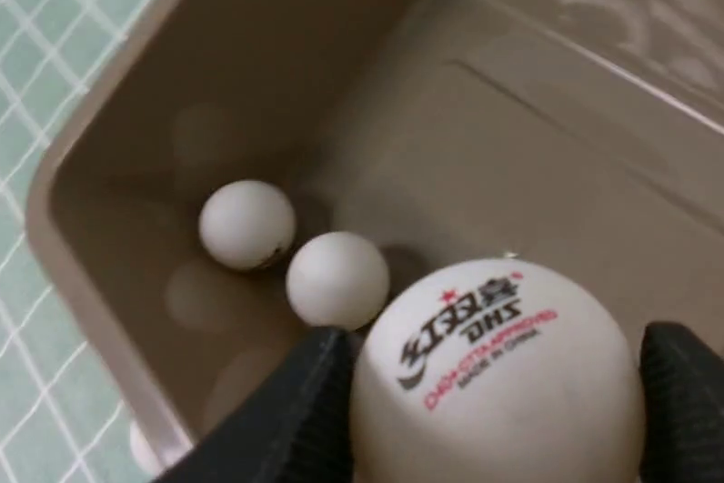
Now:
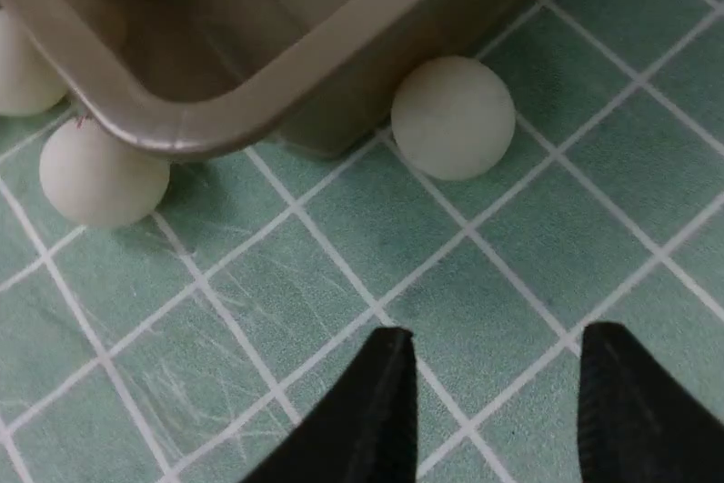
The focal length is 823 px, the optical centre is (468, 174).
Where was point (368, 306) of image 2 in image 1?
out of view
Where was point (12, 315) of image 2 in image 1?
out of view
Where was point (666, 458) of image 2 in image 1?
on the gripper
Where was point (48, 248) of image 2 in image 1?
out of view
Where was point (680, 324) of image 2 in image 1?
out of view
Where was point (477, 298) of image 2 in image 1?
out of view
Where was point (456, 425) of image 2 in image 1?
out of view
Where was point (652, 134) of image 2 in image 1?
out of view
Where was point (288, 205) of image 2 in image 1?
out of view
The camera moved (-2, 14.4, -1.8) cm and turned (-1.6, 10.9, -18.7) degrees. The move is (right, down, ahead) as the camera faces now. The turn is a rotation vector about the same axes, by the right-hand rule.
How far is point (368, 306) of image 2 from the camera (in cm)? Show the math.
Match in image 1: out of view, so can't triangulate
Depth by eye: about 26.1 cm
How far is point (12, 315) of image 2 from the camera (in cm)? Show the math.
Match in image 1: out of view, so can't triangulate
Depth by eye: about 27.8 cm
